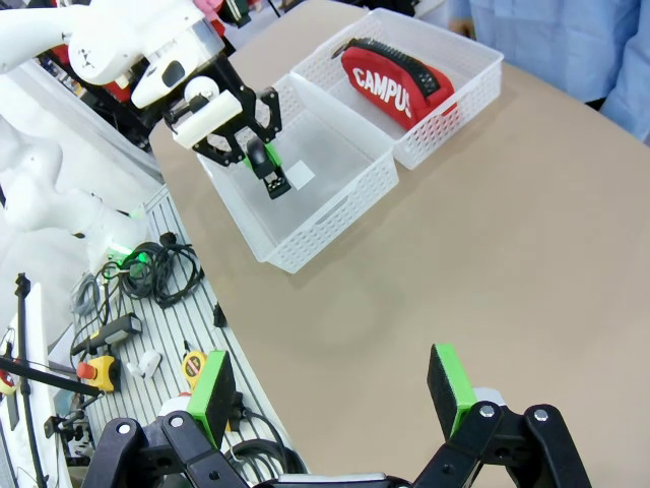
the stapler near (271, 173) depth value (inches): 19.4
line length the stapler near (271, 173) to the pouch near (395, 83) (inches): 8.6
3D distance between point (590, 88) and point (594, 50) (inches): 2.8
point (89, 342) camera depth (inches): 30.9
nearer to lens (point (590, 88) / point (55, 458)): point (590, 88)
